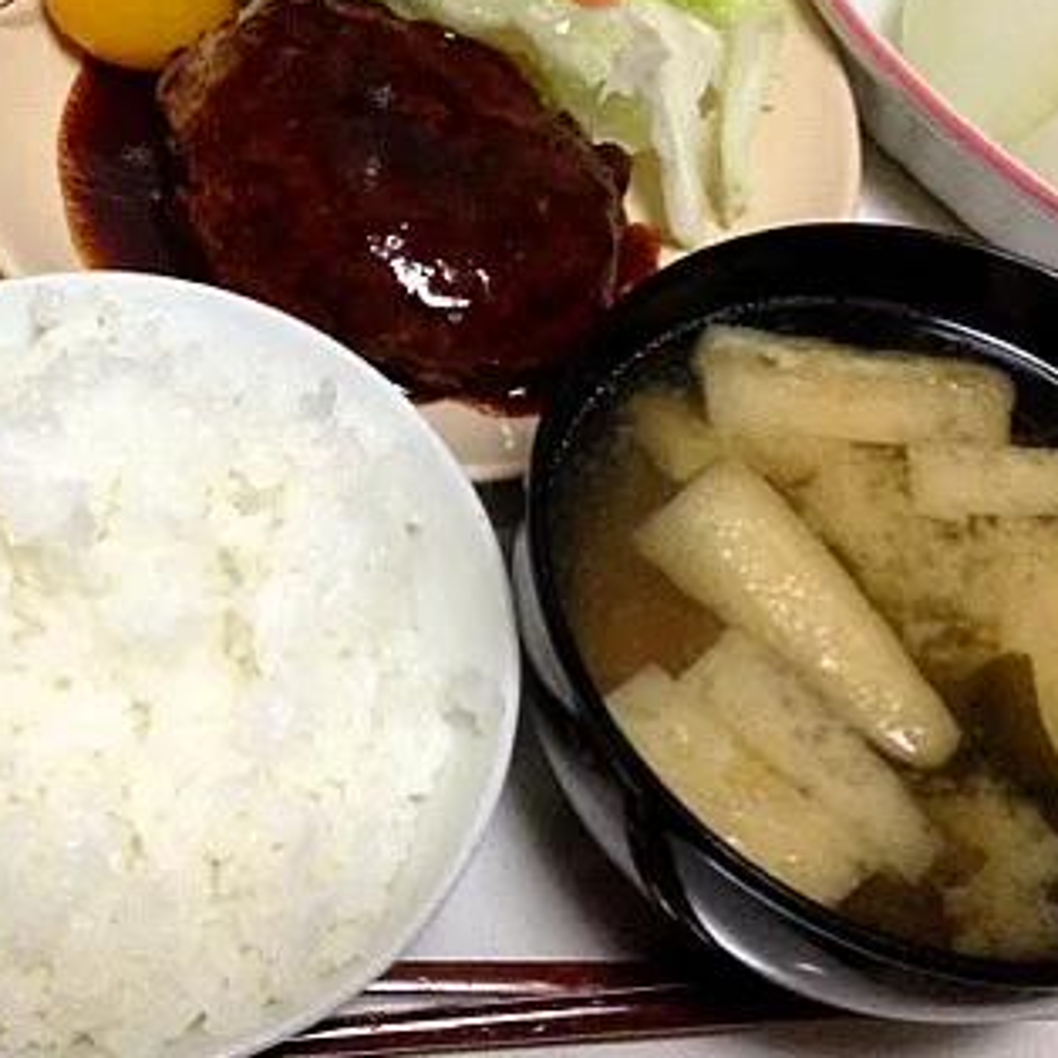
<question>Whats the length of the hamburger steak</question>
<answer>94 millimetres</answer>
<question>Measure how far the white oval plate at column 42, row 79 and the wooden chopstick at column 507, row 1012 are from each other.</question>
<answer>213 millimetres</answer>
<question>Depth to the hamburger steak, please.</question>
<answer>554 millimetres</answer>
